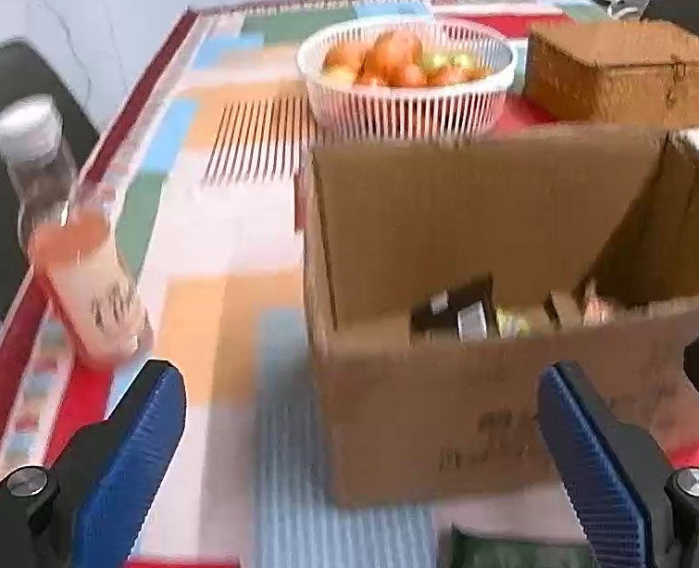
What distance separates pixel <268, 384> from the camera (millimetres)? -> Somewhere near 382 millimetres.
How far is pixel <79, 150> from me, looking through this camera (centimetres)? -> The depth is 87.6 centimetres.
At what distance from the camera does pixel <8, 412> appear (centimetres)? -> 36.2 centimetres, roughly.
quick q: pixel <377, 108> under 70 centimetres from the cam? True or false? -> true
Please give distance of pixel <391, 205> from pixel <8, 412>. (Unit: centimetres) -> It's about 31.5 centimetres.
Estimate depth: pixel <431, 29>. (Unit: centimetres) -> Maybe 71.6 centimetres.
